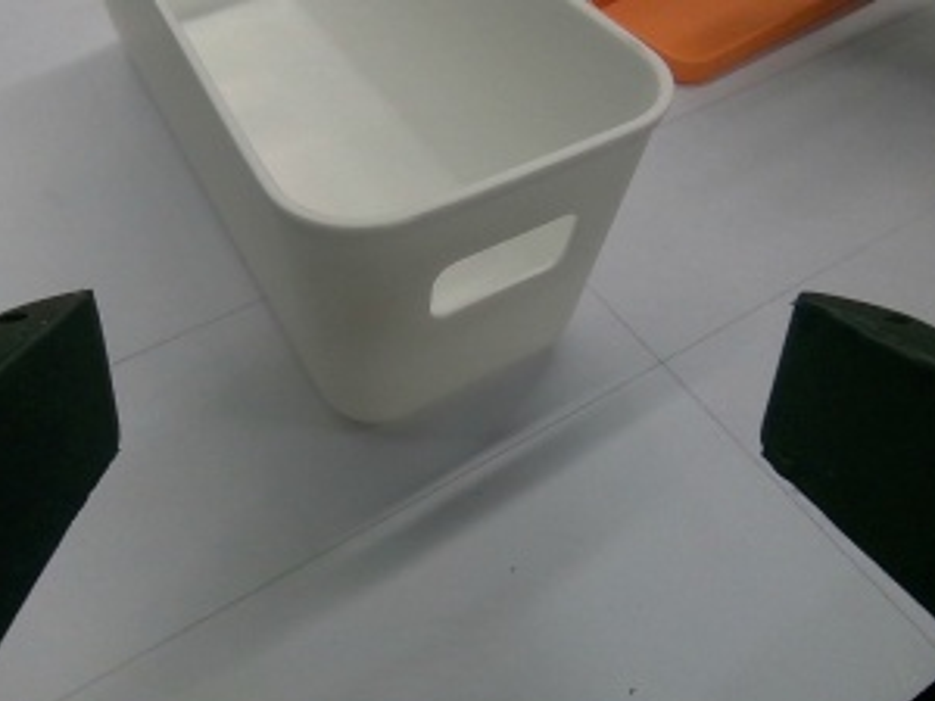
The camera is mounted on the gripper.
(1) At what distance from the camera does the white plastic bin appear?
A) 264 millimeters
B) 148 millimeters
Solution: A
